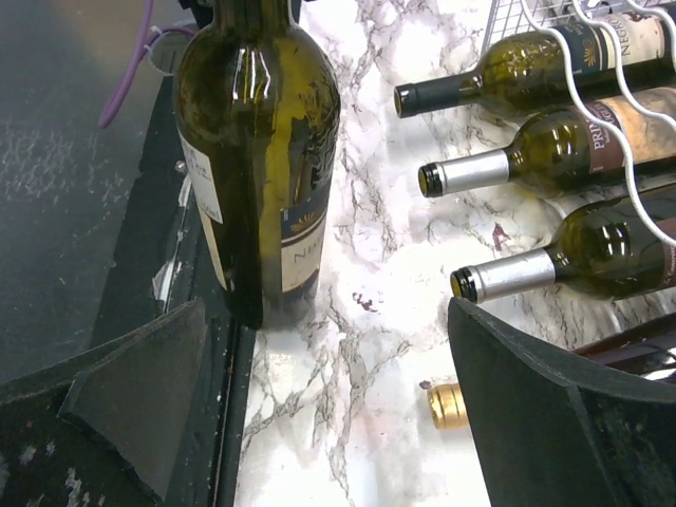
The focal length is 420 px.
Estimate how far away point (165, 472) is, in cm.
11.4
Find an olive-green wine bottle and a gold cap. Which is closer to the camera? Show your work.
Olive-green wine bottle: at (257, 99), depth ≈ 15.8 cm
Gold cap: at (447, 404), depth ≈ 27.2 cm
Compare the depths: 15.8 < 27.2
Answer: olive-green wine bottle
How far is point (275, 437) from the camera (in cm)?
31.3
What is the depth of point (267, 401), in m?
0.324
